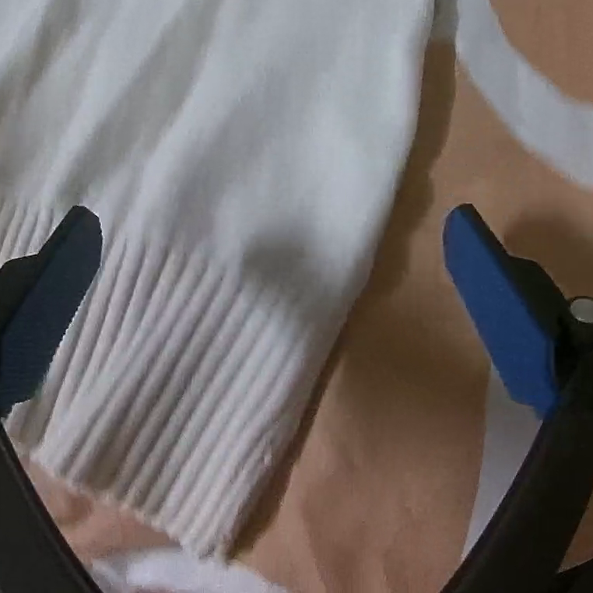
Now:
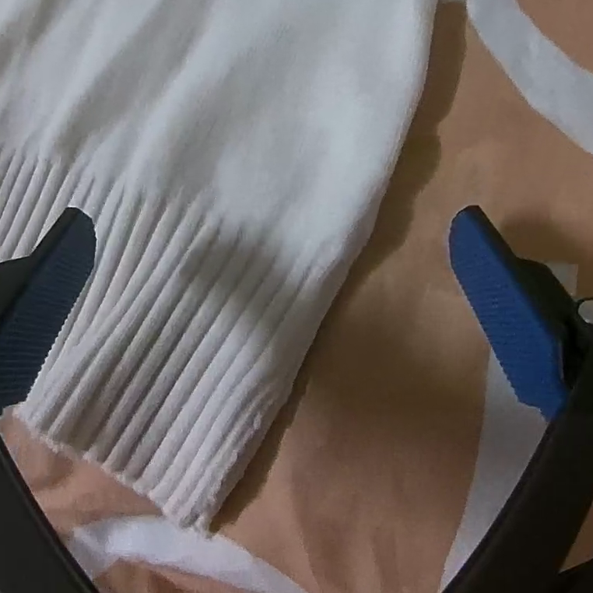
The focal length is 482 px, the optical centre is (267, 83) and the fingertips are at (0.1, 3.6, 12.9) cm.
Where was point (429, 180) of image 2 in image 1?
[424, 222]
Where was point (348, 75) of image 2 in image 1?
[342, 120]
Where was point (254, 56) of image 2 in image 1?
[250, 101]
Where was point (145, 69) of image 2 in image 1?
[143, 116]
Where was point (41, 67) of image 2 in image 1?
[40, 113]
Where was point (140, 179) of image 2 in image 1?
[142, 229]
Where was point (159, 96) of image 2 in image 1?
[158, 143]
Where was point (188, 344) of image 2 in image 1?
[198, 387]
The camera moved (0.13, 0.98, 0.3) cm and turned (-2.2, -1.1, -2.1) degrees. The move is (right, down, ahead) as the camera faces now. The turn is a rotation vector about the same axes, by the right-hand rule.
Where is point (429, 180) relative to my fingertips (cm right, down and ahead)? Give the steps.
Same point in image 1: (424, 222)
Lens distortion: too large to triangulate
Depth ≈ 13.6 cm
Right of the camera ≈ 4.8 cm
Down from the camera ≈ 2.9 cm
Offset = (right, down, depth) − fingertips = (4.8, 2.9, 13.6) − (0.1, 3.6, 12.9) = (4.7, -0.7, 0.7) cm
Between the fingers? maybe
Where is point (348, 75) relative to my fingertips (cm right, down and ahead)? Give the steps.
Same point in image 1: (342, 120)
Lens distortion: small
Corrected for the turn = (342, 120) rotated by (2.2, 1.1, 2.1) degrees = (350, 104)
Shift in y = 104 − 75 = 29 px
Pixels from centre = 104 − 83 = 21 px
Depth = (focal length × move down − pixels from centre × move ahead) ÷ shift = (482 × 0.98 − 21 × 0.3) ÷ 29 = (472.36 − 6.3) ÷ 29 = 466.06 ÷ 29 = 16.1 cm
Right of the camera = (x − centre x) × depth ÷ focal length = (348 − 267) × 16.1 ÷ 482 = 2.7 cm
Down from the camera = (y − centre y) × depth ÷ focal length = (75 − 83) × 16.1 ÷ 482 = -0.3 cm
Offset = (right, down, depth) − fingertips = (2.7, -0.3, 16.1) − (0.1, 3.6, 12.9) = (2.6, -3.9, 3.2) cm
Between the fingers? no
